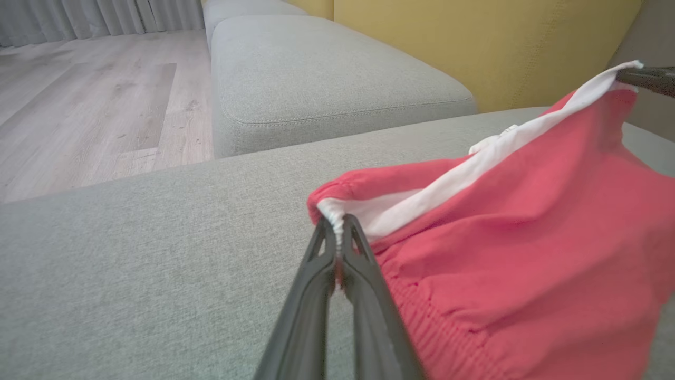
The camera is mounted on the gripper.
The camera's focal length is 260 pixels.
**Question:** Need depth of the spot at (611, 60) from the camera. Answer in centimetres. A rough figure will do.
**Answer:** 60 cm

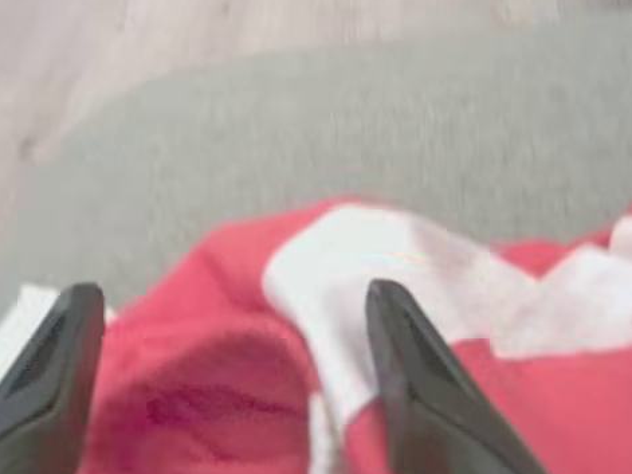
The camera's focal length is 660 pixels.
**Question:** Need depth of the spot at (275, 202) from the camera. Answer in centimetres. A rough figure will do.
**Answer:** 24 cm

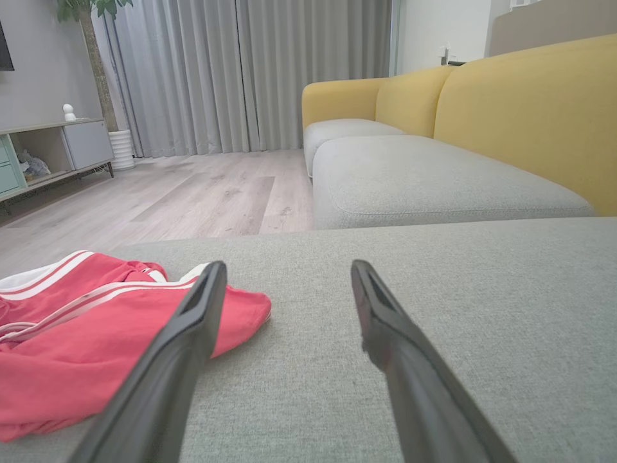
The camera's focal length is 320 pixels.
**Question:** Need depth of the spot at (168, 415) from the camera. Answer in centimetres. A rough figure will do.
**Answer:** 6 cm

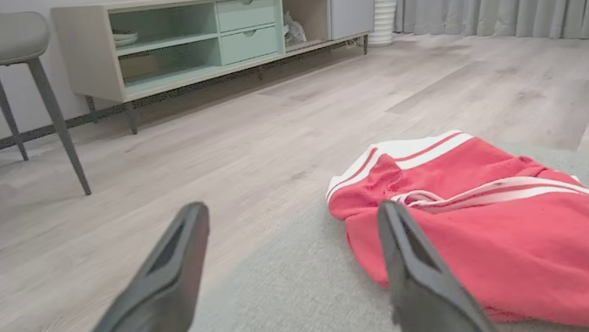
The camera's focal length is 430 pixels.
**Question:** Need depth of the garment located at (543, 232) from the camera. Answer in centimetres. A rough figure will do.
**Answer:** 24 cm

